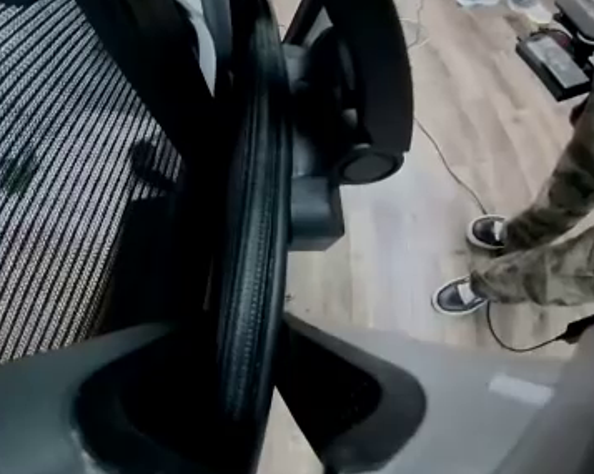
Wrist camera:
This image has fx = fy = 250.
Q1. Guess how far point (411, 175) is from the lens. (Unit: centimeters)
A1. Along the camera's viewing axis, point (411, 175) is 94.5 cm out.

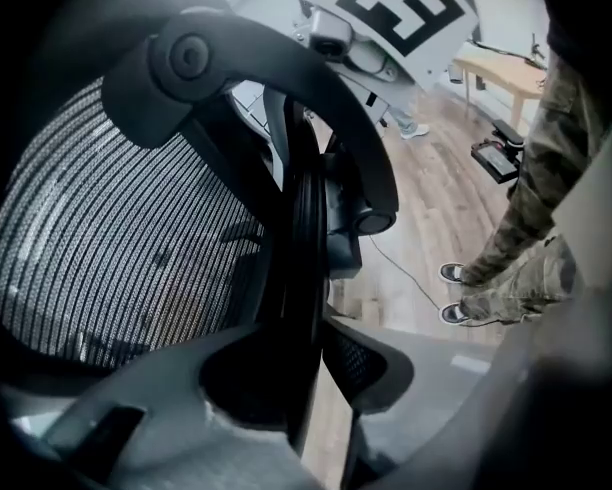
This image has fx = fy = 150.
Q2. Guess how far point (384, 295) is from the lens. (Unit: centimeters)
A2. Along the camera's viewing axis, point (384, 295) is 80.1 cm out.

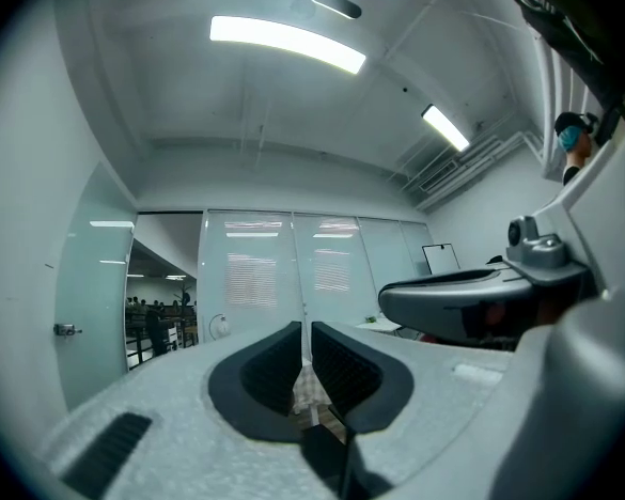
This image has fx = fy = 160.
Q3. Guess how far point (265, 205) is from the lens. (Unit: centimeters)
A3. Along the camera's viewing axis, point (265, 205) is 202.0 cm out.

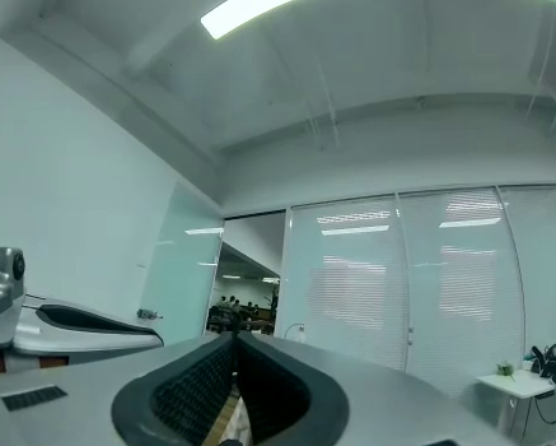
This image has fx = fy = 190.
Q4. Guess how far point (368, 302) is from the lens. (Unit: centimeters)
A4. Along the camera's viewing axis, point (368, 302) is 150.7 cm out.

